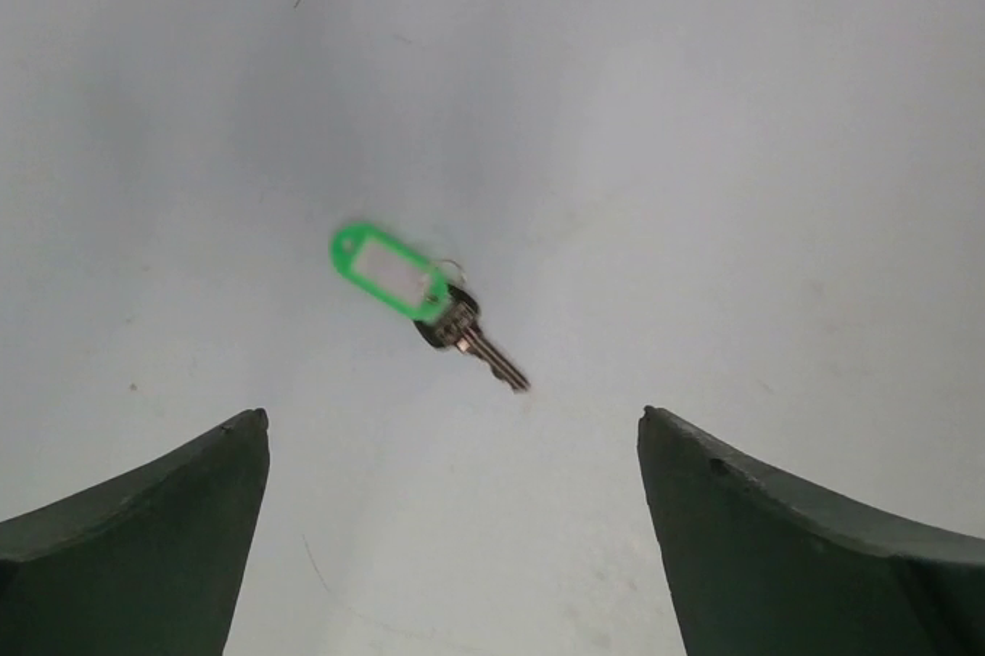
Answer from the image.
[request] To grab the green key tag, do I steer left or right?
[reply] Left
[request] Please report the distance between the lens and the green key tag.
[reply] 24.0 cm
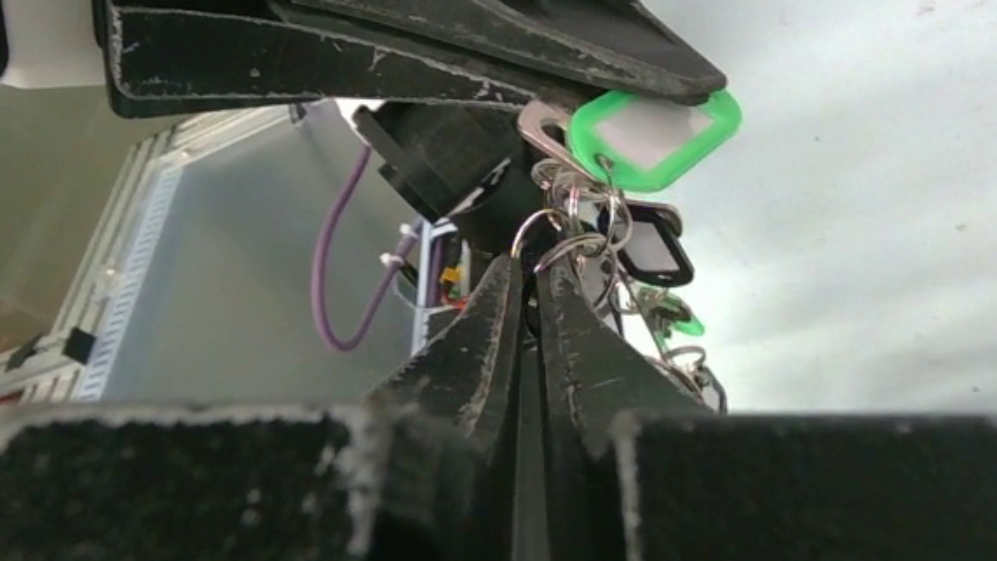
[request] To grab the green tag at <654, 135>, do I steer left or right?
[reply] Right
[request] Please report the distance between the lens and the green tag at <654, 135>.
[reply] 14.1 cm
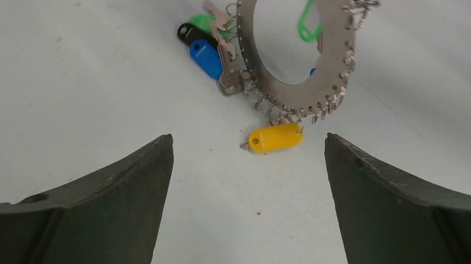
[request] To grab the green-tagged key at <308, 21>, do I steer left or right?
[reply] Right
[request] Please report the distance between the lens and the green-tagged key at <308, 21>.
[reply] 34.3 cm
